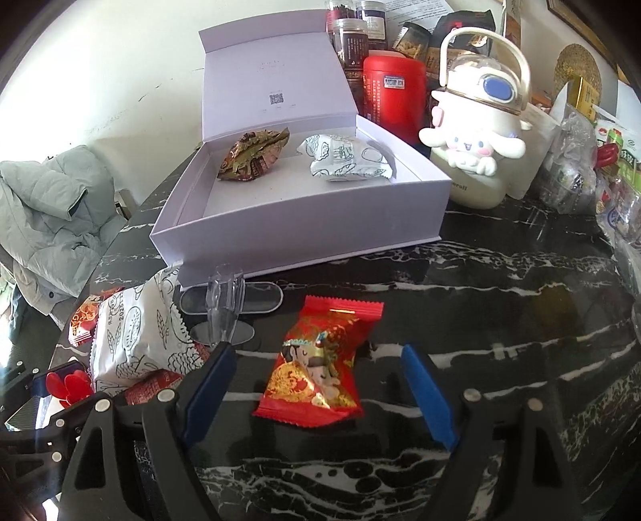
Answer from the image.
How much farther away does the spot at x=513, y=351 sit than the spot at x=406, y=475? 3.4 cm
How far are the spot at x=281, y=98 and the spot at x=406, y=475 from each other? 41.9 cm
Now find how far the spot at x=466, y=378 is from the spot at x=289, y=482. 11.5 cm
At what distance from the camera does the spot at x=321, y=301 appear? 15.2 cm
